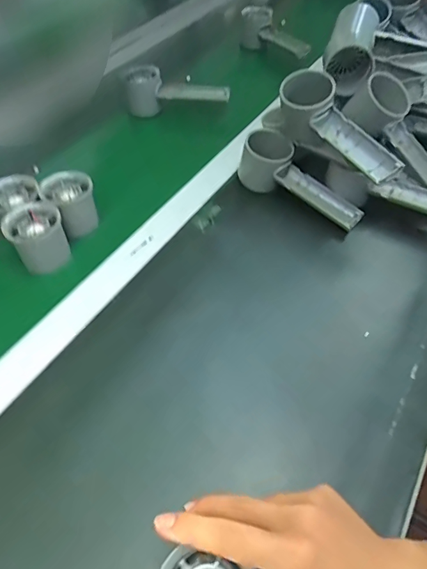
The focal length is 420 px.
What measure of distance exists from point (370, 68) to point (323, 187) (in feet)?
0.496

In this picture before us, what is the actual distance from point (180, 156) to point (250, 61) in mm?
284

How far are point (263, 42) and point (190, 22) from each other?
15.7 centimetres

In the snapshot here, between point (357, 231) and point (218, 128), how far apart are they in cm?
27.6

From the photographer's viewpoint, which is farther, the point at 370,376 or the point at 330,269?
the point at 370,376

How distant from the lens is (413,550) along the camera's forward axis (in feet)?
0.849

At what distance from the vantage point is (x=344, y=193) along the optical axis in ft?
1.574

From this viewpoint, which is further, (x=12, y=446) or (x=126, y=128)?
(x=126, y=128)

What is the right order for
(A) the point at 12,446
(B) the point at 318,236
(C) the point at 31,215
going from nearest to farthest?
(A) the point at 12,446
(C) the point at 31,215
(B) the point at 318,236

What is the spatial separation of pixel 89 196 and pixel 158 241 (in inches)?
3.60

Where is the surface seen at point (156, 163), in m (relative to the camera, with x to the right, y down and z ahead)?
(-0.092, -0.195, 0.684)

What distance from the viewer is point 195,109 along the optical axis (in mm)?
630

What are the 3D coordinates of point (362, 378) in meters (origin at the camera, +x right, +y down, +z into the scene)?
(0.206, 0.129, 0.581)

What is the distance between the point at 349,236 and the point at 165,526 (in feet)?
1.151

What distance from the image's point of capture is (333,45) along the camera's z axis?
1.733 feet

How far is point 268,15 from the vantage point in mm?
742

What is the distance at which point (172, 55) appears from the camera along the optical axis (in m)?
0.858

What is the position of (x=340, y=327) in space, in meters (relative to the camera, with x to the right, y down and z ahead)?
(0.165, 0.056, 0.548)

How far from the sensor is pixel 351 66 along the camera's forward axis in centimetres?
53.2

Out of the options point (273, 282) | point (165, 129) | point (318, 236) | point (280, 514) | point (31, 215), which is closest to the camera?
point (280, 514)

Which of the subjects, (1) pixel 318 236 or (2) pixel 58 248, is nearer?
(2) pixel 58 248

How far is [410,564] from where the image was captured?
248 mm

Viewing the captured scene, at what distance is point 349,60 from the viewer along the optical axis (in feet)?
1.748
